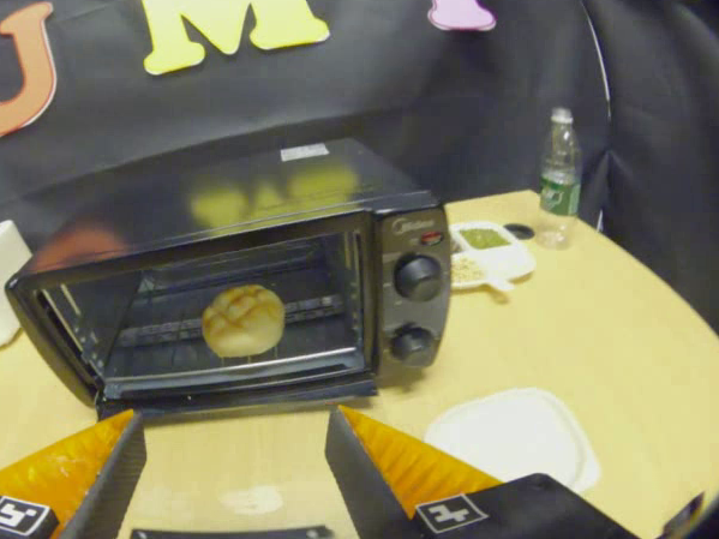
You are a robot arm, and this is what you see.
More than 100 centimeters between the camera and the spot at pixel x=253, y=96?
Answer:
No
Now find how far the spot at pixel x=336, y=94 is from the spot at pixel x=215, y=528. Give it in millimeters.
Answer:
The distance is about 745 millimeters.
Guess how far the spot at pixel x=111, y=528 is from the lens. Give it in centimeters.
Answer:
Roughly 7.0 centimeters from the viewpoint.
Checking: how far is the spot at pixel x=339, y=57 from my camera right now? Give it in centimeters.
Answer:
Close to 62.8 centimeters.
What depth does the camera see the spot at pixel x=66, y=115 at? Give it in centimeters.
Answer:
51.0 centimeters or so.
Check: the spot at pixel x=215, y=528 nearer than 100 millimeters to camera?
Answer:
No
